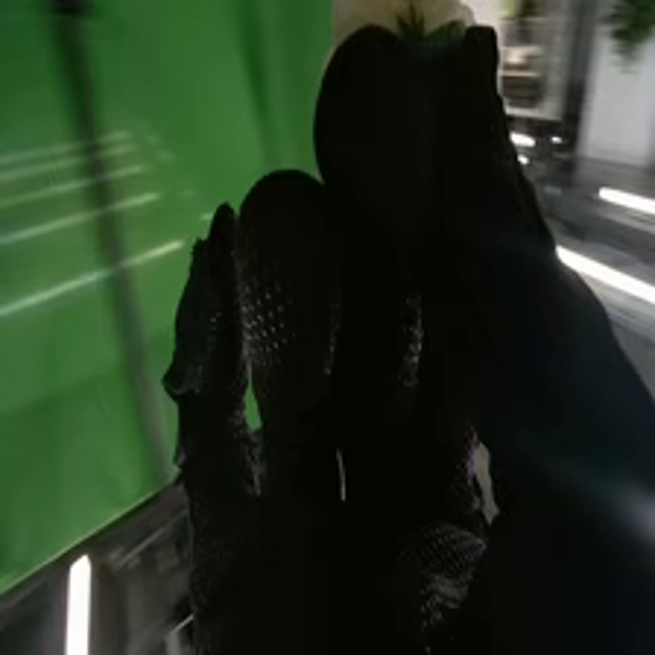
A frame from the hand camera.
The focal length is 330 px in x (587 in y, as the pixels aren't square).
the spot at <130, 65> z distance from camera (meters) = 1.070
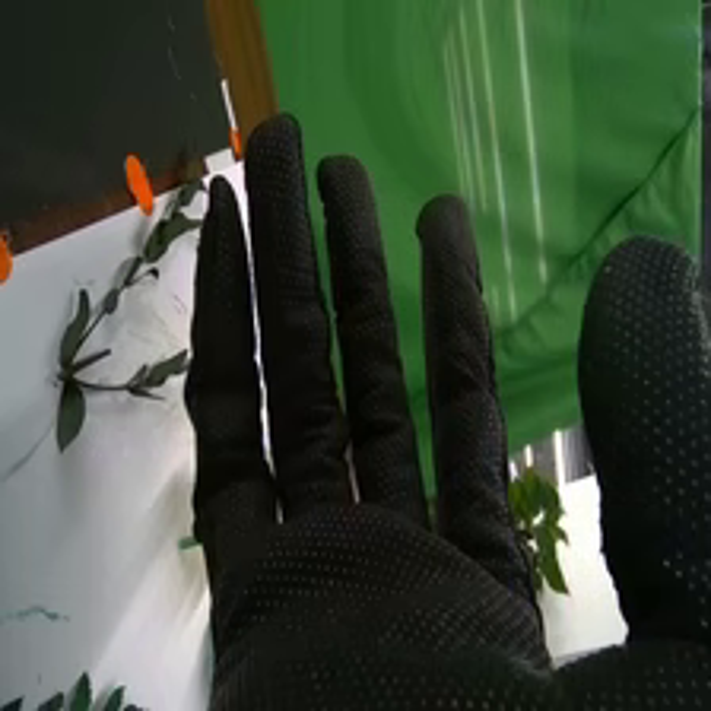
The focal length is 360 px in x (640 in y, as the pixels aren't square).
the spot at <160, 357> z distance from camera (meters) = 0.203
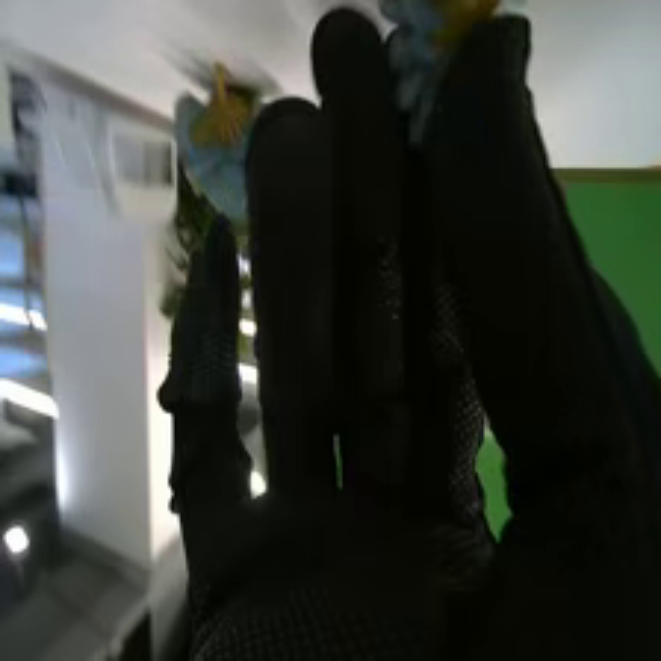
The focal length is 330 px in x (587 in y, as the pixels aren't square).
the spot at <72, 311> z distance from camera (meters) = 2.715
